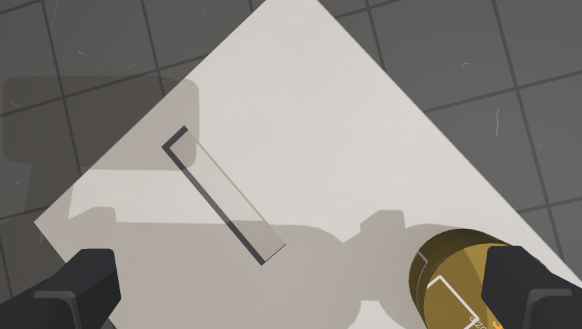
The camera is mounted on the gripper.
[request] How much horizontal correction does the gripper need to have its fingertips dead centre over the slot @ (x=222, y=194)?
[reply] 4.1 cm
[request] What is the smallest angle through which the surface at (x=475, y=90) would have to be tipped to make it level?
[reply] 0°
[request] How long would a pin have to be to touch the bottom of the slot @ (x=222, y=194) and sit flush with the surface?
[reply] 0.8 cm
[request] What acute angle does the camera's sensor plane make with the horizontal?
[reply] 8°
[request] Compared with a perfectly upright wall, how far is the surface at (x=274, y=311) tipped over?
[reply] 90°
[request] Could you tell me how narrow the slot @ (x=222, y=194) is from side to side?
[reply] 1.3 cm
